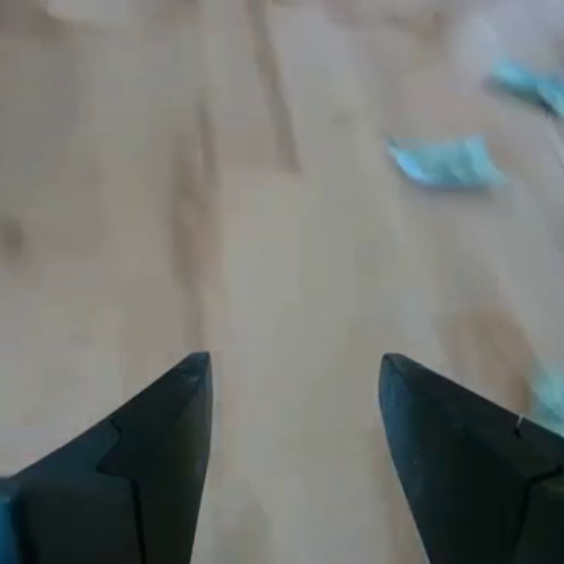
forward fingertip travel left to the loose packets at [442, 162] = 177 mm
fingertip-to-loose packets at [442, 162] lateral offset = 90 mm right
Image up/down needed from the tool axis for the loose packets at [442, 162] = up
